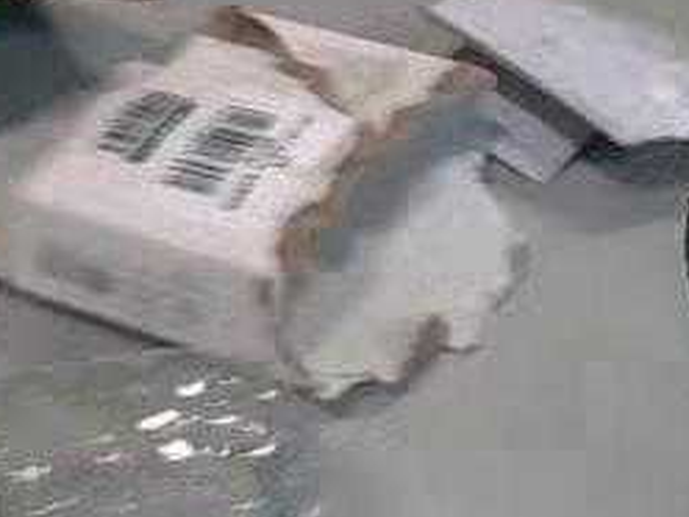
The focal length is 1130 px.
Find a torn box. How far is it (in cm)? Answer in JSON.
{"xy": [270, 195], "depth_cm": 21.7}
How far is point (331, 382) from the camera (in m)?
0.211
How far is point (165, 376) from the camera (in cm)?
21.3
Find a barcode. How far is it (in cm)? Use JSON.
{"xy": [240, 132], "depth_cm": 23.5}
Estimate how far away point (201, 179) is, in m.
0.222
